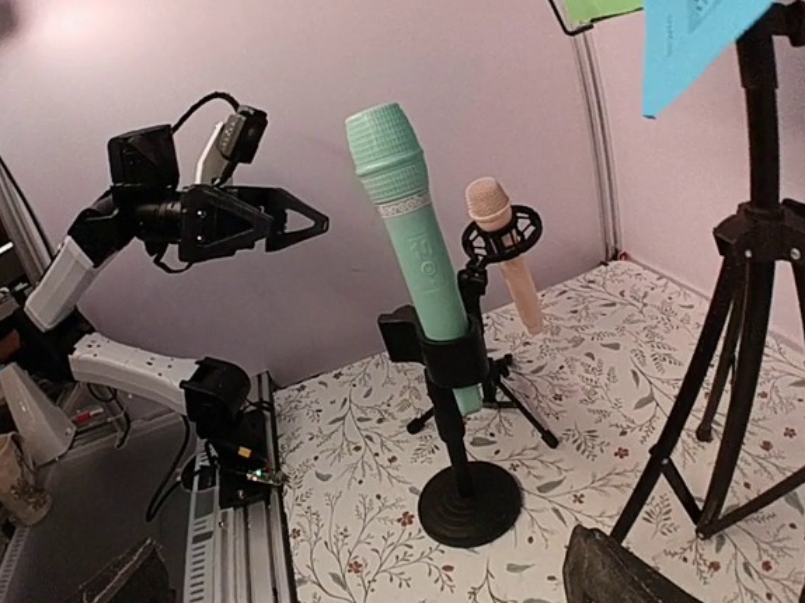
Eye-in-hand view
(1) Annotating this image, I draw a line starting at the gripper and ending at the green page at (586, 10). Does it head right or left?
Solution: Right.
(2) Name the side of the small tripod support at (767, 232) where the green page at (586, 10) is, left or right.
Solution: Left.
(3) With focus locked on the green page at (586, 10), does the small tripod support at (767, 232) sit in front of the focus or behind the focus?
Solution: In front of the focus.
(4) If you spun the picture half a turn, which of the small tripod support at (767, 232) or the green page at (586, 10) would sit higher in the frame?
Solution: The small tripod support.
